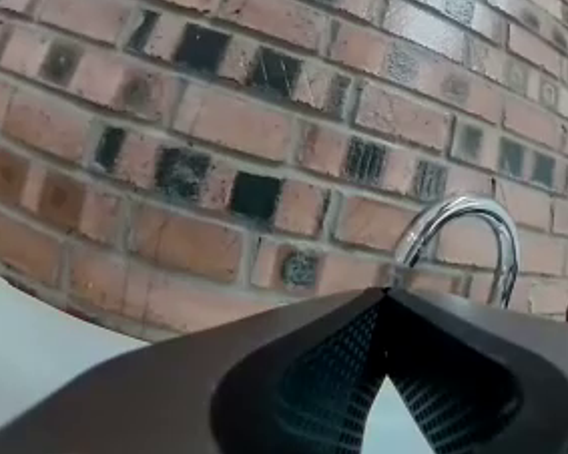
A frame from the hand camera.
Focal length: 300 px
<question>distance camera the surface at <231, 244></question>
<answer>12 inches</answer>
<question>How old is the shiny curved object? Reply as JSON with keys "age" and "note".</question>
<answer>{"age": null, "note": "Can't tell its age from the photo"}</answer>
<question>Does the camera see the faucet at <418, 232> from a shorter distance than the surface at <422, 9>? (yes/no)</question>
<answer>Yes</answer>
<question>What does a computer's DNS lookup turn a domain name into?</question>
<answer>An IP address</answer>
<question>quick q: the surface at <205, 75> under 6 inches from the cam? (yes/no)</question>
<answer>No</answer>
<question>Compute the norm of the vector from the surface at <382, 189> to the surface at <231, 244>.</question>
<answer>6 inches</answer>
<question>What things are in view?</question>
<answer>Brick-patterned wall, chrome faucet, white surface, dark gripper fingers</answer>
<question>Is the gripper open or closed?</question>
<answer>The gripper is closed, with its fingertips meeting.</answer>
